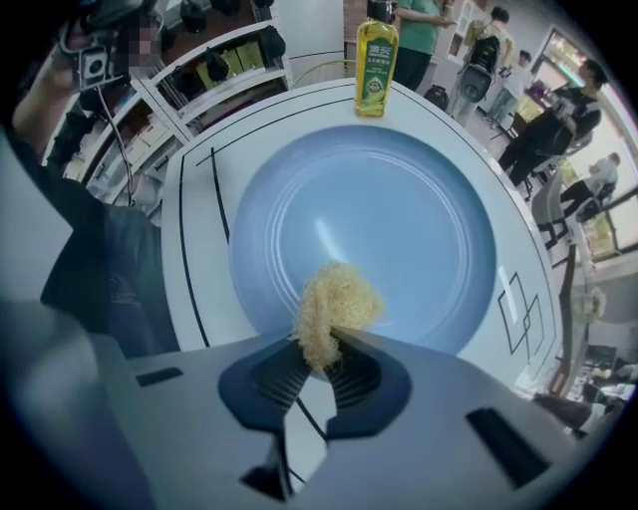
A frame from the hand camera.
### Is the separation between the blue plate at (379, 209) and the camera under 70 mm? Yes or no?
no

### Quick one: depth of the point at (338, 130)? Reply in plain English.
From where the picture was taken, the point at (338, 130) is about 147 mm away.

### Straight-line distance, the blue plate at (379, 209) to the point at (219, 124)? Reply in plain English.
The distance from the blue plate at (379, 209) to the point at (219, 124) is 385 mm.

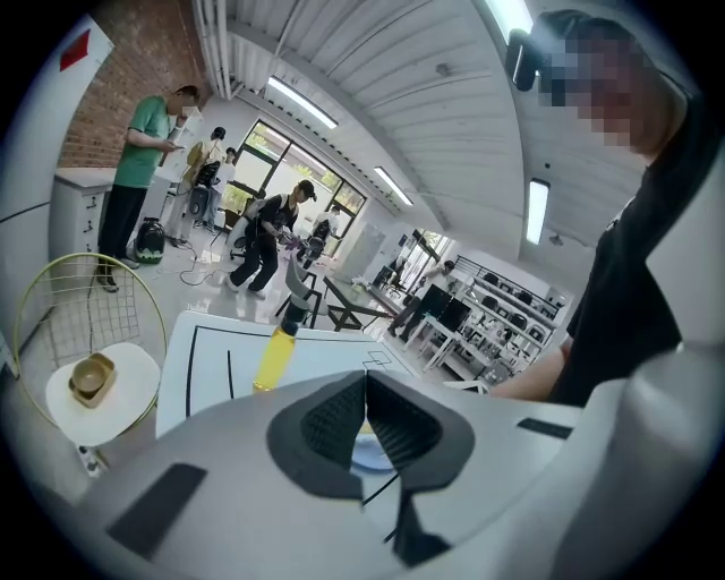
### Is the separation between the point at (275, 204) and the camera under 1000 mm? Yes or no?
no

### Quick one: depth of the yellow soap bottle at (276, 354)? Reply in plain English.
From where the picture was taken, the yellow soap bottle at (276, 354) is about 250 mm away.

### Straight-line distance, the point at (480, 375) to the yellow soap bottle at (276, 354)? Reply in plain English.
The distance from the point at (480, 375) to the yellow soap bottle at (276, 354) is 3735 mm.

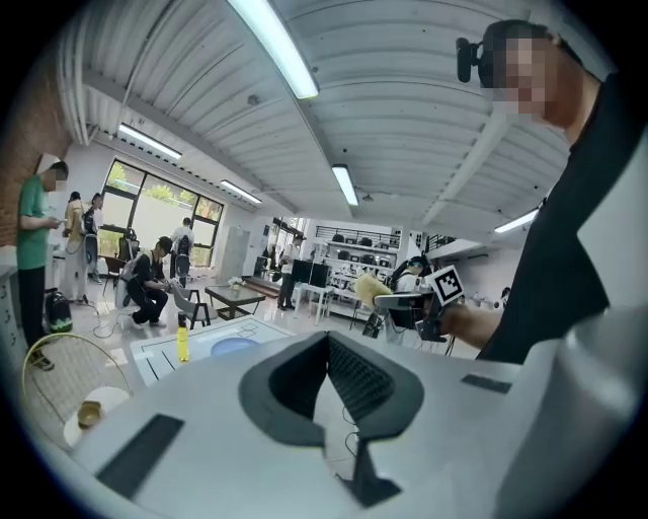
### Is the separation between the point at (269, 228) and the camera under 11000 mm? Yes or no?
yes

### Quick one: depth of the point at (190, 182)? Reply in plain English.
From where the picture was taken, the point at (190, 182) is about 3015 mm away.

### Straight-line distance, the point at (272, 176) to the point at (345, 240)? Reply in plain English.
The distance from the point at (272, 176) to the point at (345, 240) is 2317 mm.

